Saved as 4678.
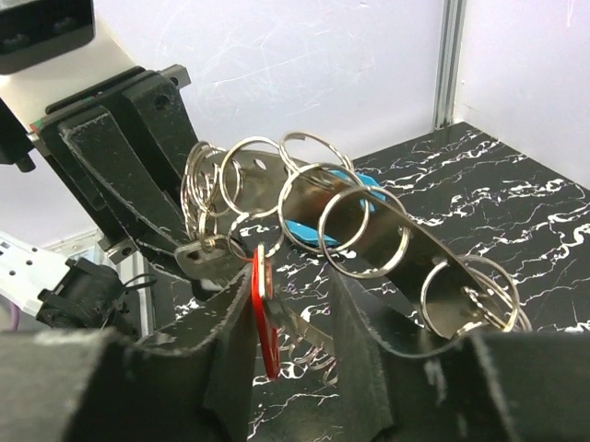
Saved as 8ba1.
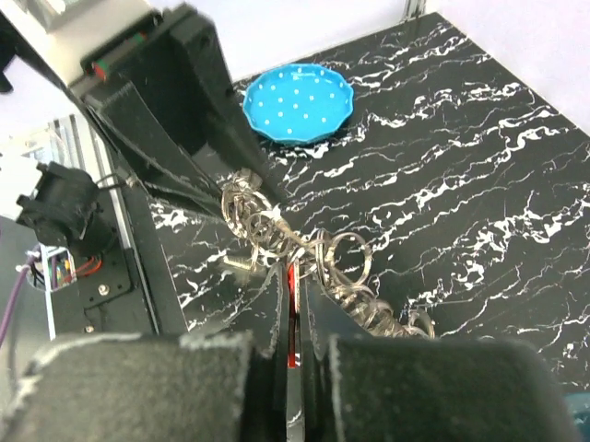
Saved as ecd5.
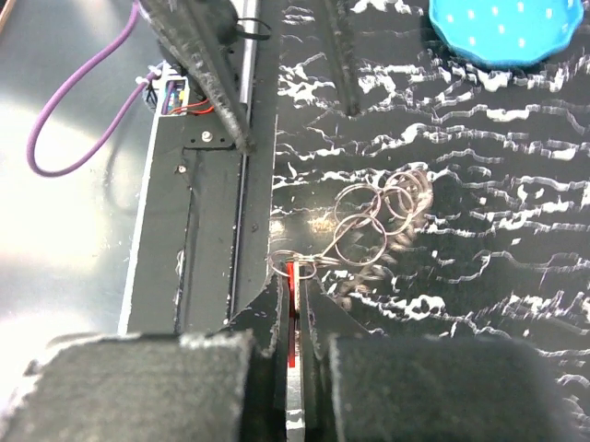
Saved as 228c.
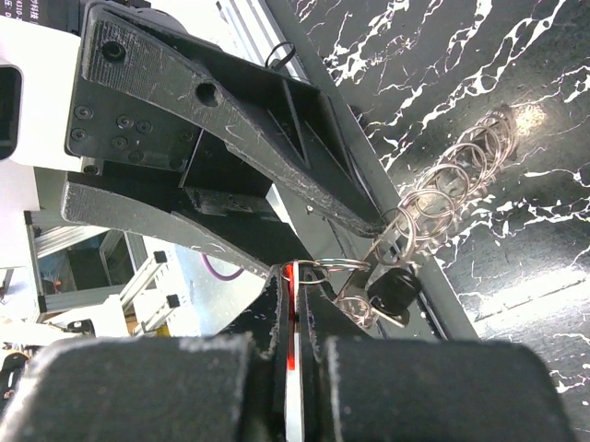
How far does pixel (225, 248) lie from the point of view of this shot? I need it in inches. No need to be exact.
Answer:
6 inches.
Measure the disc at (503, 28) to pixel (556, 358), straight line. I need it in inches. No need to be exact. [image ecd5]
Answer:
Estimated: 23 inches.
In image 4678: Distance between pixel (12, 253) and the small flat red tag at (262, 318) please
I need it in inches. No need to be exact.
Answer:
Around 16 inches, point to point.
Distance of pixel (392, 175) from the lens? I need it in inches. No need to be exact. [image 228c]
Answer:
It's 17 inches away.
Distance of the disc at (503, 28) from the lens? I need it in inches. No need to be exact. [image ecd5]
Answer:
Roughly 19 inches.
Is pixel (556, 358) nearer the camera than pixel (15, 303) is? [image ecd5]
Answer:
Yes
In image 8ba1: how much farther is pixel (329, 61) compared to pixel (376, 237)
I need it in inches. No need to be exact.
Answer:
It's 8 inches farther away.
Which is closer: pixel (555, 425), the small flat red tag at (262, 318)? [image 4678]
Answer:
Pixel (555, 425), I think.
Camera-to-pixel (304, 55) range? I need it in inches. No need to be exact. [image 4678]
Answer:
Approximately 26 inches.
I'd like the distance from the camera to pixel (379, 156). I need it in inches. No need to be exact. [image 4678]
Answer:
That's 30 inches.
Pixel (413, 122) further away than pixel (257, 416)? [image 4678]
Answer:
Yes
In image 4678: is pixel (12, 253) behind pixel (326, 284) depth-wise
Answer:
No
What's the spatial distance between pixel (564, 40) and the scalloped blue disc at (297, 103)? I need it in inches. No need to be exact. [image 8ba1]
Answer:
Somewhere around 17 inches.
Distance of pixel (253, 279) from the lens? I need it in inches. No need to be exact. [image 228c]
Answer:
About 24 inches.
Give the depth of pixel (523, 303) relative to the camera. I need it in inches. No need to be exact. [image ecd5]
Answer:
It's roughly 16 inches from the lens.
